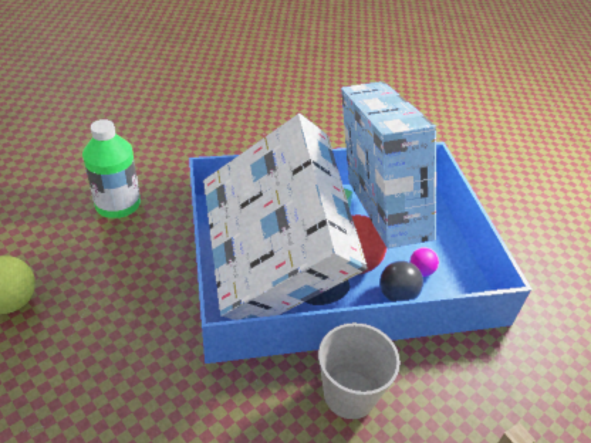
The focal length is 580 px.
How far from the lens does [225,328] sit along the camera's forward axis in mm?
649

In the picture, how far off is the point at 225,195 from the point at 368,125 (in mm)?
200

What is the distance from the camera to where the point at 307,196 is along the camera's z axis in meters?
0.640

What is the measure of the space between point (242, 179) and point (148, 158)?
0.301m

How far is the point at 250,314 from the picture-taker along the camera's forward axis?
674 millimetres

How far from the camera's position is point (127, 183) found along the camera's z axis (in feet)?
2.698

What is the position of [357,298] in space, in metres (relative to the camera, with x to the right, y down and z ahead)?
(0.082, 0.103, 0.771)

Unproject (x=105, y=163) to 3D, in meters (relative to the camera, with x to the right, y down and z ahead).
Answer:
(-0.258, -0.079, 0.784)

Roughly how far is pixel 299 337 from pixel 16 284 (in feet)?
1.125

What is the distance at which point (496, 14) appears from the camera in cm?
144.8

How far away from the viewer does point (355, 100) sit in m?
0.748

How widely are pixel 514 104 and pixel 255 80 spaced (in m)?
0.525

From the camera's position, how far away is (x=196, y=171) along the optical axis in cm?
86.1

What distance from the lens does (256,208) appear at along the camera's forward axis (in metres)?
0.686

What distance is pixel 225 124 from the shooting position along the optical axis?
103.9 cm

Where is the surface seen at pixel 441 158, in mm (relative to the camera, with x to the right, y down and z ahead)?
(233, -102, 919)
